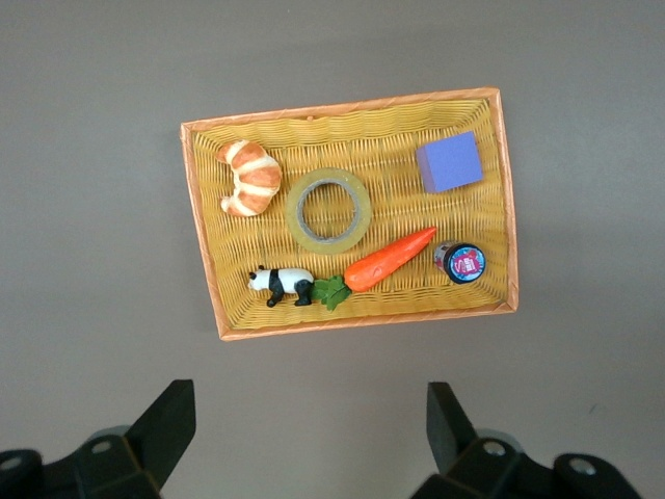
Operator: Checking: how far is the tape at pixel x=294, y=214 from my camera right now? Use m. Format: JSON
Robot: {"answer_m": 0.517}
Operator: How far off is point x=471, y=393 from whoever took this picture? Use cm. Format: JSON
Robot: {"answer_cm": 60.3}
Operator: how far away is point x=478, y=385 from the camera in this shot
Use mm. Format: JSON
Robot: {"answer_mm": 601}
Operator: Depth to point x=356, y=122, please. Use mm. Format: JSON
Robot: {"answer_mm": 513}
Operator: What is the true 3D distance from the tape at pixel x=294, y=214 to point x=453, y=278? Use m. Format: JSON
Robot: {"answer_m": 0.214}
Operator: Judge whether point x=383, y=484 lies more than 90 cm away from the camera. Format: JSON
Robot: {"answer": false}
